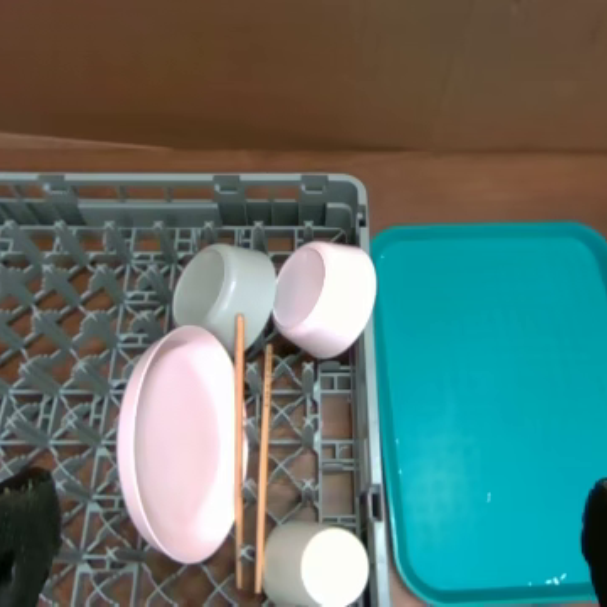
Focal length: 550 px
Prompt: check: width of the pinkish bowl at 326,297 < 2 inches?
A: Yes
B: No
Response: B: No

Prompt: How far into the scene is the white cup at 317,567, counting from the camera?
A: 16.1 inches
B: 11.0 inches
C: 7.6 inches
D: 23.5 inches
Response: A: 16.1 inches

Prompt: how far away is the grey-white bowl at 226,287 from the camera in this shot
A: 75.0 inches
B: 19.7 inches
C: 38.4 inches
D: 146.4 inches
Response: B: 19.7 inches

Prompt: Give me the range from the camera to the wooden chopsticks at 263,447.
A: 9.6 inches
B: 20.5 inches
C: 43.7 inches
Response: B: 20.5 inches

